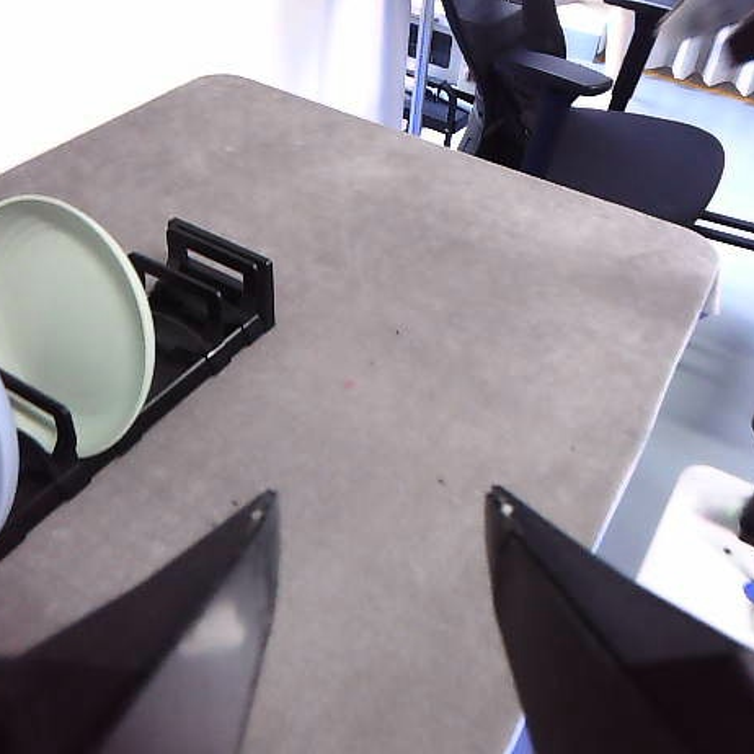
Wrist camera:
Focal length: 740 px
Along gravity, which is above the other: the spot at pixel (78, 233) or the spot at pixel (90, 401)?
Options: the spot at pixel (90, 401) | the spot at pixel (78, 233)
the spot at pixel (78, 233)

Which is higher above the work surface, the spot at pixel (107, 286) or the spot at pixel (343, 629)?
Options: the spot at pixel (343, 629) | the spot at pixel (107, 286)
the spot at pixel (107, 286)

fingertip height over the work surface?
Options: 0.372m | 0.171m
0.372m

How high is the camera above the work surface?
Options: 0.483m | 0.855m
0.483m

